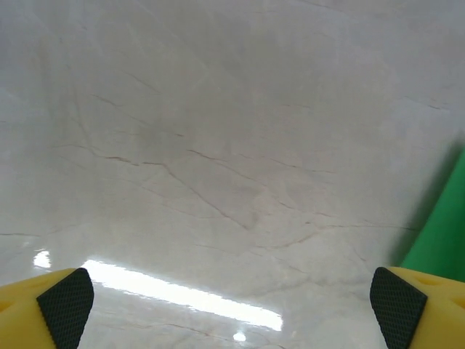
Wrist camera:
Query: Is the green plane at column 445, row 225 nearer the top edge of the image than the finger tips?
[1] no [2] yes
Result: [2]
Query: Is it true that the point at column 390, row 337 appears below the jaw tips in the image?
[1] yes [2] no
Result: [1]
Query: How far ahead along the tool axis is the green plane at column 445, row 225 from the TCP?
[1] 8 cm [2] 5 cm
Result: [1]
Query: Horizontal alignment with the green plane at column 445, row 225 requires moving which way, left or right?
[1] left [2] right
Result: [2]
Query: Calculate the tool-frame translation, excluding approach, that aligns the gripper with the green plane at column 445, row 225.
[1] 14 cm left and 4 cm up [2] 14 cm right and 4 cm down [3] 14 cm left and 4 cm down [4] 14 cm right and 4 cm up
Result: [2]
